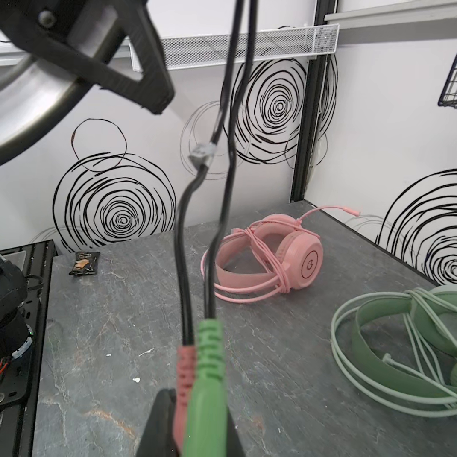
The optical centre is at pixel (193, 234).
Roughly where is the pink headphones relative to the camera, in centimetres? Use x right, y up, z forward for the axes and give x, y, z.
[18.3, -4.6, 49.9]
